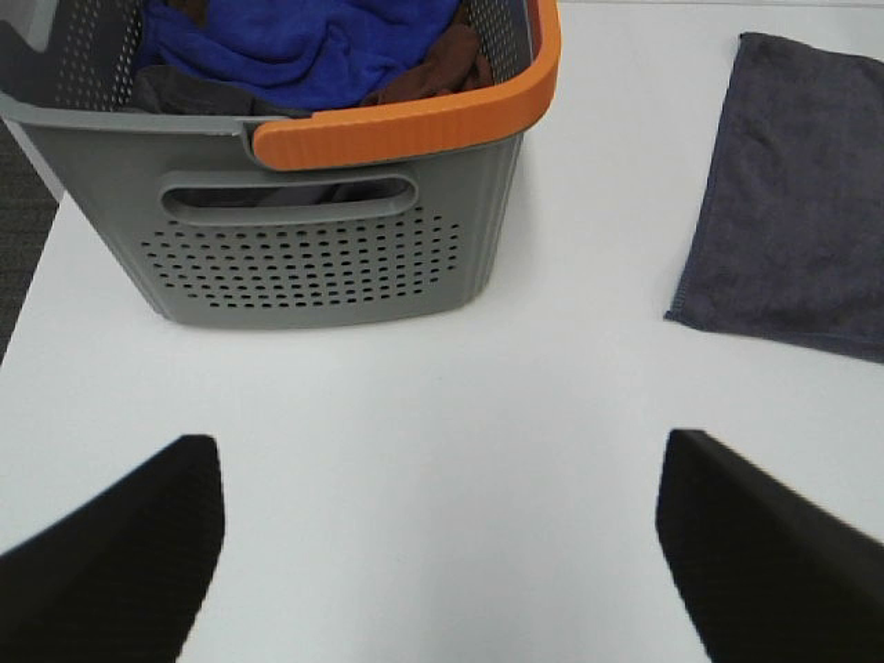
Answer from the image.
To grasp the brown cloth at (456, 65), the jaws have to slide right.
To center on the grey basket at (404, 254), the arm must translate left.
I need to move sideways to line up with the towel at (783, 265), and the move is 25.0 cm right.
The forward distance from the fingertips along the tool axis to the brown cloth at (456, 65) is 39.1 cm.
